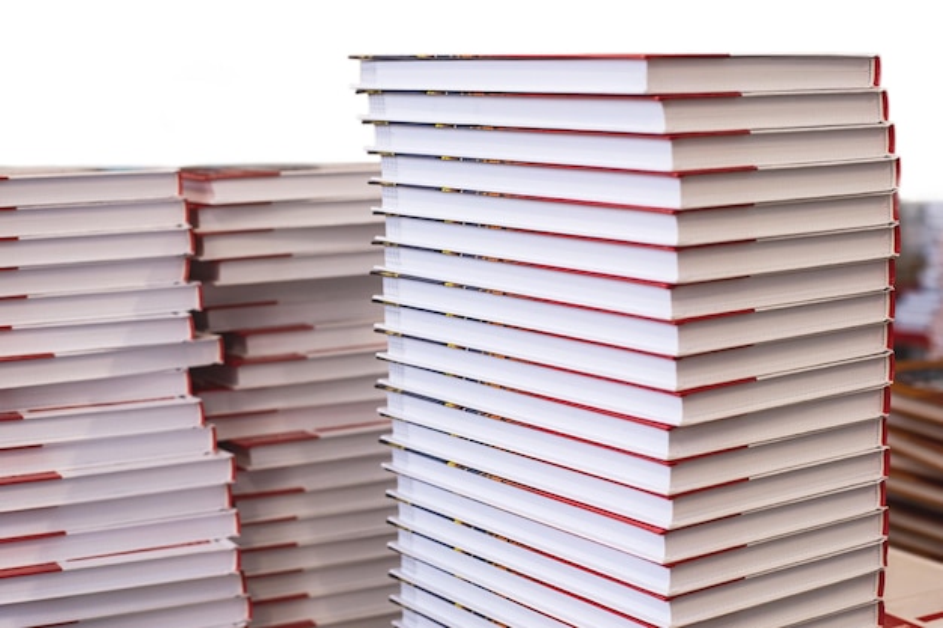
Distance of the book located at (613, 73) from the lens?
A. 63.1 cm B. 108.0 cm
B. 108.0 cm
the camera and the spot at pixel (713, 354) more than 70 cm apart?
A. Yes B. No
A. Yes
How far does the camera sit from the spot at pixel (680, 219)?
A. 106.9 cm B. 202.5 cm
A. 106.9 cm
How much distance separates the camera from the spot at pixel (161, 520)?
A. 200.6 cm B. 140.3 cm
B. 140.3 cm
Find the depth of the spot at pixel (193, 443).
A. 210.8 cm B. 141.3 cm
B. 141.3 cm
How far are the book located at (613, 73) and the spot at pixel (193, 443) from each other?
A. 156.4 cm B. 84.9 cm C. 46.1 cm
C. 46.1 cm
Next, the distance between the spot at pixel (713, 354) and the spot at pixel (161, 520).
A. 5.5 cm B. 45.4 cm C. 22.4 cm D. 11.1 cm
B. 45.4 cm
